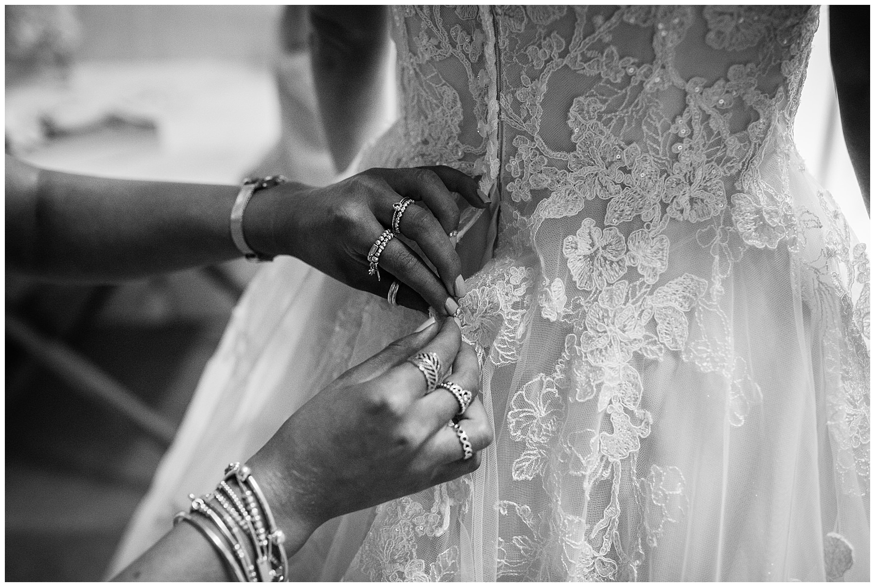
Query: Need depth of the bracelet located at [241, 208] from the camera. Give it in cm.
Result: Roughly 65.3 centimeters
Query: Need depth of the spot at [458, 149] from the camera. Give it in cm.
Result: Roughly 60.4 centimeters
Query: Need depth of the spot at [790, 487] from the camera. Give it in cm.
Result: Roughly 51.5 centimeters
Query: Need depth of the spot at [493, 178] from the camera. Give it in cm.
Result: Roughly 57.1 centimeters
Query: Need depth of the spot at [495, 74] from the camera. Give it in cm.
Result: Roughly 55.5 centimeters
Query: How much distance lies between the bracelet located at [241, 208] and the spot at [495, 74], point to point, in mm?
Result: Roughly 223 millimeters
